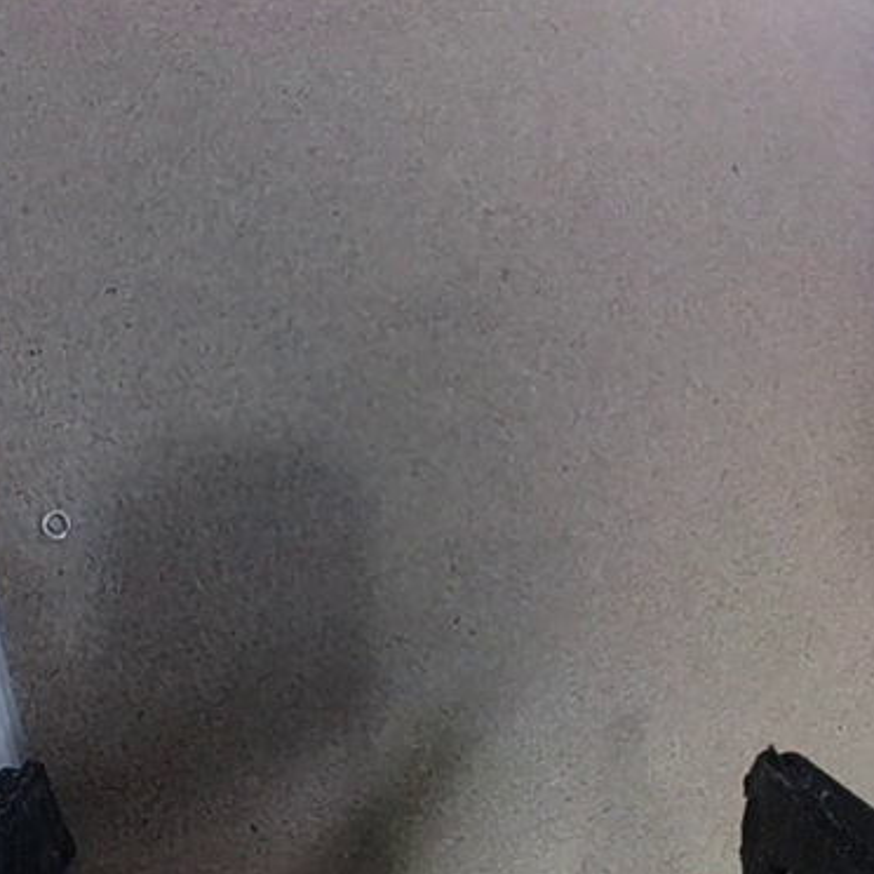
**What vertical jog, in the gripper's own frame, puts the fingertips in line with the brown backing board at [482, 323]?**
0.038 m up

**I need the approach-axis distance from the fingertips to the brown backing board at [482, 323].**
0.072 m

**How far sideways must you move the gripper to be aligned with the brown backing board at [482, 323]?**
0.016 m to the right

